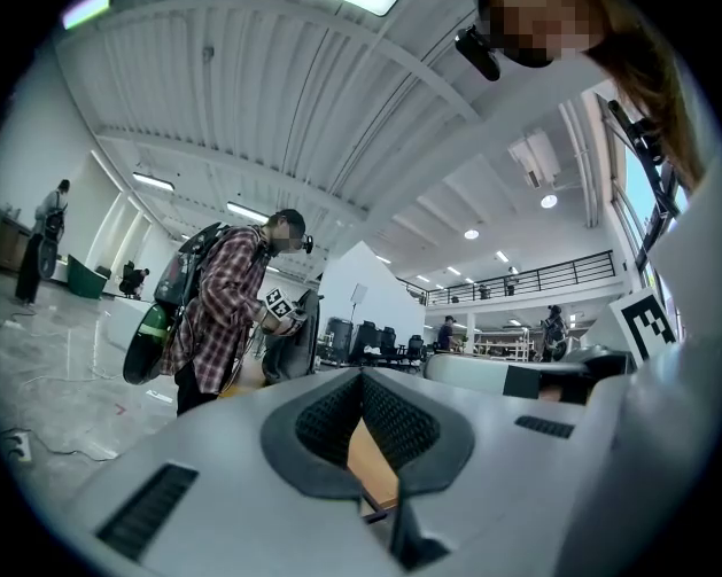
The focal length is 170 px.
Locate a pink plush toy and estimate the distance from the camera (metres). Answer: I can't spot any pink plush toy.
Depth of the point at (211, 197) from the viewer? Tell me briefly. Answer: Depth: 2.67 m.
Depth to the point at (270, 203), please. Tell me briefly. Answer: It's 2.82 m away.
